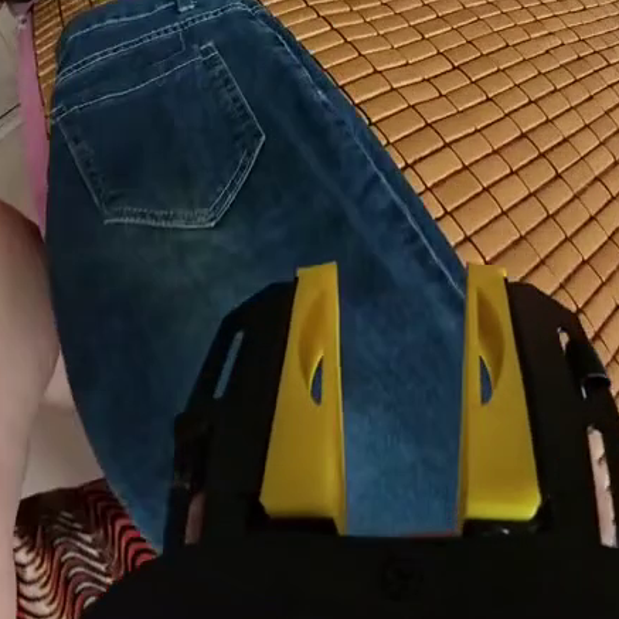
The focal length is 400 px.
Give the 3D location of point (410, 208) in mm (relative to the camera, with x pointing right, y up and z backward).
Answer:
(65, 67, -253)

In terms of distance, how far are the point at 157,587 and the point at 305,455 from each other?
0.112 ft

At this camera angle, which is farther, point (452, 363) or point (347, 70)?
point (347, 70)

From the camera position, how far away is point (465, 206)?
11.70 inches

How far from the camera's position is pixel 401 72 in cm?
33.5

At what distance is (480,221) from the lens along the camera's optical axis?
29.3cm

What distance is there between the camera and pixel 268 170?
265mm

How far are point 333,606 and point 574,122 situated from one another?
1.471ft

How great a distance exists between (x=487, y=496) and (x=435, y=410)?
0.178 meters

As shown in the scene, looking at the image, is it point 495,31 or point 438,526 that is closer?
point 438,526

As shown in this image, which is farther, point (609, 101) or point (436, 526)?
point (609, 101)

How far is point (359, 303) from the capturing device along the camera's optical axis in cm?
24.4

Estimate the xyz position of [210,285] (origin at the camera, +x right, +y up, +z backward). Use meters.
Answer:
(-0.062, 0.014, -0.246)

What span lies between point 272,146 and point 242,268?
93 mm

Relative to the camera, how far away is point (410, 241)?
0.820 feet

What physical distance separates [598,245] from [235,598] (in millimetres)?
371

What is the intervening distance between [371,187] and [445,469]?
187mm

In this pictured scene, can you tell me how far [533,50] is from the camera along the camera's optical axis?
344 millimetres

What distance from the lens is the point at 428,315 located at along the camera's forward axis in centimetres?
24.1

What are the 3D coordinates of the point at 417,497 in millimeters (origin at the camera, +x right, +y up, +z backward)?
(59, -114, -219)

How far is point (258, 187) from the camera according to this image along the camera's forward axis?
0.262 m
